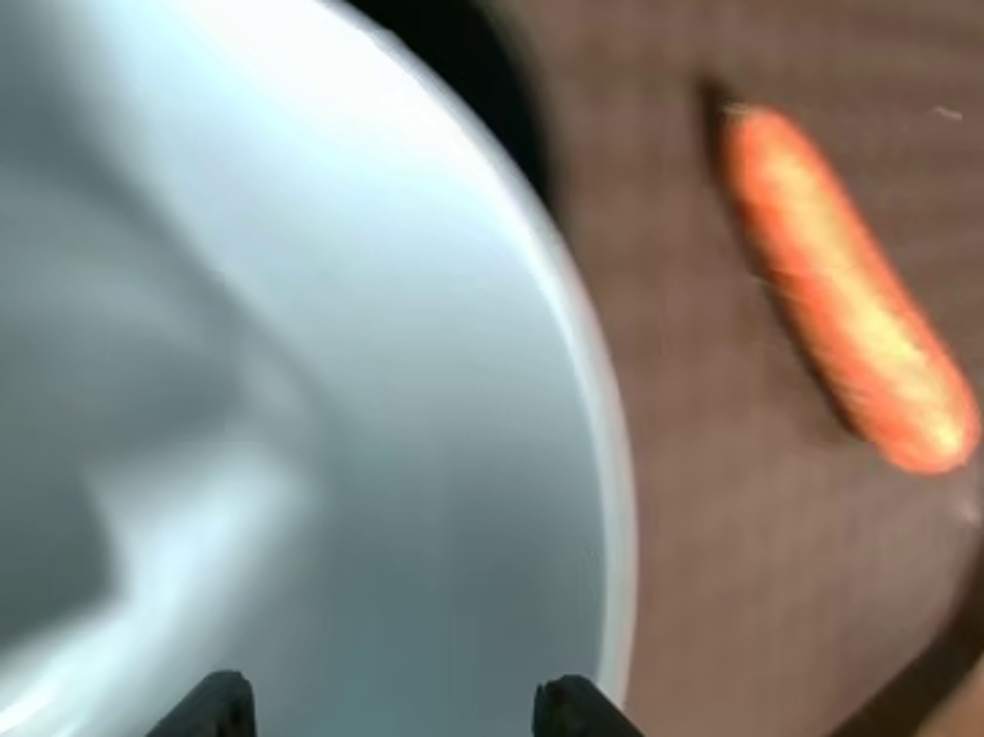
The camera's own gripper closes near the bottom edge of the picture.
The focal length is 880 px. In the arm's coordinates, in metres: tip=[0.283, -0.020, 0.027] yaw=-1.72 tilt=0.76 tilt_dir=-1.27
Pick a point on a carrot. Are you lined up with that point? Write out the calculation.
Carrot: at (895, 380)
Spot straight below the gripper: (225, 621)
Gap right in the picture: about 0.170 m
Gap up in the picture: about 0.025 m
Picture right, in the arm's axes = (cos(yaw), sin(yaw)) = (cos(-1.72), sin(-1.72)) = (-0.149, -0.989)
Picture up, in the arm's axes = (-sin(yaw), cos(yaw)) = (0.989, -0.149)
Move = gap right * picture right + gap up * picture up = 0.170 * (-0.149, -0.989) + 0.025 * (0.989, -0.149) = (-0.001, -0.172) m
New position = tip + move = (0.283, -0.020) + (-0.001, -0.172) = (0.282, -0.192) m
Distance to move = sqrt((-0.001)^2 + (-0.172)^2) = 0.172 m
Lined up (within 0.02 m)? 0.172 >= 0.02, so no
